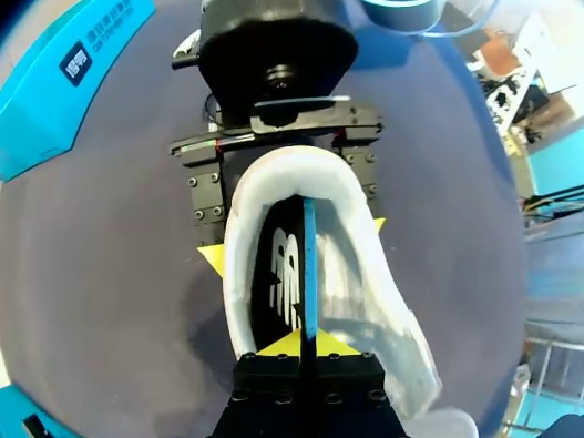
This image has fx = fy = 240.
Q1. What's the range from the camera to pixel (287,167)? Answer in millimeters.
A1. 95 millimeters

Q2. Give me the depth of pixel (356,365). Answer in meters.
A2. 0.074 meters

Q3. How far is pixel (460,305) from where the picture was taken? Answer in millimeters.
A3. 190 millimeters

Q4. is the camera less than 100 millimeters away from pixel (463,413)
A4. no

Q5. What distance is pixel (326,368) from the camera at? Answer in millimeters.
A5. 73 millimeters

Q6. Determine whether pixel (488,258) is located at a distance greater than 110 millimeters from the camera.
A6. yes

